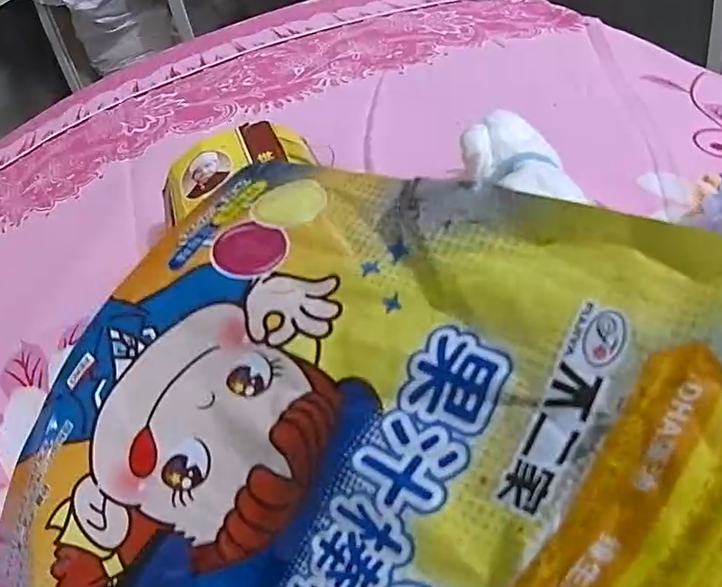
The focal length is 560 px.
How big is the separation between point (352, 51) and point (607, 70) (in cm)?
17.7

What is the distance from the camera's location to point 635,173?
224mm

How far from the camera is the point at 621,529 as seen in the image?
0.078 m

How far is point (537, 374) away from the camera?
0.102 metres

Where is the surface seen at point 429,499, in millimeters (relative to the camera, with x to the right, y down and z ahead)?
(13, 38, 98)

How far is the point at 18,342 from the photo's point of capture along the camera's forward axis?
21.0 cm

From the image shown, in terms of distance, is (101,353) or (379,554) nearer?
(379,554)

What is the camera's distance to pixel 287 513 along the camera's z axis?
0.107 meters

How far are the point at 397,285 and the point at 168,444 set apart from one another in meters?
0.064

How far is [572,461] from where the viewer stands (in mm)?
90

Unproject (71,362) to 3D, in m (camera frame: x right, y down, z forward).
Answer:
(-0.079, 0.016, 0.135)

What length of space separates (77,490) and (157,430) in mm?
26

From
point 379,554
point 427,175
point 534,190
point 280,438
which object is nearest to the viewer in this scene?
point 379,554

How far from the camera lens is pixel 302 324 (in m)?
0.128

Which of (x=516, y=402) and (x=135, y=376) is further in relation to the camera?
(x=135, y=376)

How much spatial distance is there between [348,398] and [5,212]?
0.314 m

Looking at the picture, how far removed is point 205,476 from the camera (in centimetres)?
11.4

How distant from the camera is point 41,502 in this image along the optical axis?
0.374ft

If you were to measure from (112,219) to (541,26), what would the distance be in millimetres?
336

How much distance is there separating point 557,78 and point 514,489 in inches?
11.21

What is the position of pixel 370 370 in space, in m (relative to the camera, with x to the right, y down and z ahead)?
(0.002, 0.016, 0.118)

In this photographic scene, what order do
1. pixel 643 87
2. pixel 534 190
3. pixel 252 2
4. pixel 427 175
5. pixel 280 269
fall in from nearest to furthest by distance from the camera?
pixel 280 269 → pixel 534 190 → pixel 427 175 → pixel 643 87 → pixel 252 2

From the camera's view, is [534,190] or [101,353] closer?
[101,353]
